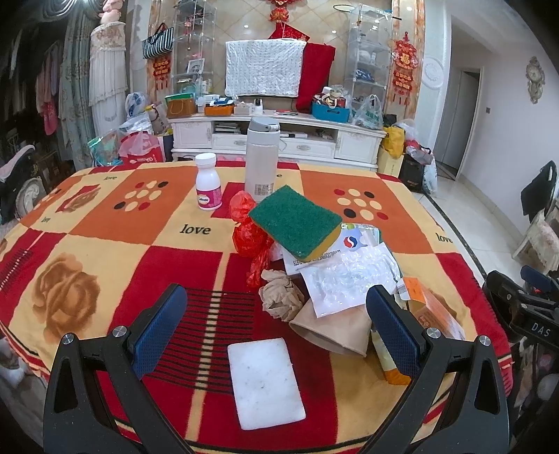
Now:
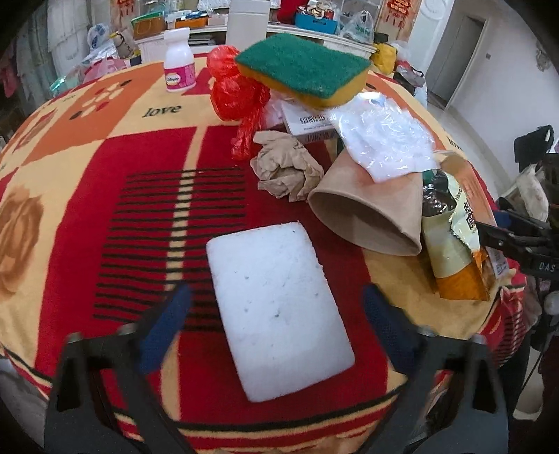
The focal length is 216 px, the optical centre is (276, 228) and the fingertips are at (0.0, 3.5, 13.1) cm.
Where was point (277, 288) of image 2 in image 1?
[263, 375]
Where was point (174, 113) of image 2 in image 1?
[205, 235]
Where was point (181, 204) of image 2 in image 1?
[211, 316]
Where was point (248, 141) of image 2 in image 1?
[258, 275]
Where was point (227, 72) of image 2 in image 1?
[243, 220]
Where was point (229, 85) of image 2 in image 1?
[244, 234]
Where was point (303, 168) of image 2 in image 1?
[288, 304]
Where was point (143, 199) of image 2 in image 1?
[183, 307]
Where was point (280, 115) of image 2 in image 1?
[281, 253]
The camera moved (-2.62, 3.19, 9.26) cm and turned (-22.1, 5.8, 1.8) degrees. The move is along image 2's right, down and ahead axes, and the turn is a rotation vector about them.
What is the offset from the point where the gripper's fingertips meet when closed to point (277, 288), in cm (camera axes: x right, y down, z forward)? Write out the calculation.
In image 1: (263, 375)
Lens distortion: significant, but it mostly cancels in the depth
Without the rotation = (263, 375) rotated by (22.1, -5.8, -1.8) degrees = (247, 276)
Disparity in x = 247 − 277 = -30 px
Pixels from centre = 247 − 276 = -29 px
Depth = (focal length × move right − pixels from centre × move ahead) / disparity = (216 × (-2.62) − (-29) × 9.26) / (-30) = (-565.92 − (-268.54)) / (-30) = -297.38 / (-30) = 9.9 cm
Right of the camera = (x − centre x) × depth / focal length = (277 − 276) × 9.9 / 216 = 0.0 cm
Down from the camera = (y − centre y) × depth / focal length = (288 − 228) × 9.9 / 216 = 2.8 cm
Offset = (right, down, depth) − fingertips = (0.0, 2.8, 9.9) − (0.0, 3.5, 13.1) = (0.0, -0.7, -3.2) cm
Between the fingers? maybe
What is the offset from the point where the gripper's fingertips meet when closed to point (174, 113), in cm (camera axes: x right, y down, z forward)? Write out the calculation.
In image 1: (205, 235)
Lens distortion: too large to triangulate
Depth by eye ≈ 22.3 cm
Right of the camera ≈ -12.9 cm
Down from the camera ≈ -14.6 cm
Offset = (right, down, depth) − fingertips = (-12.9, -14.6, 22.3) − (0.0, 3.5, 13.1) = (-12.9, -18.1, 9.2) cm
Between the fingers? no
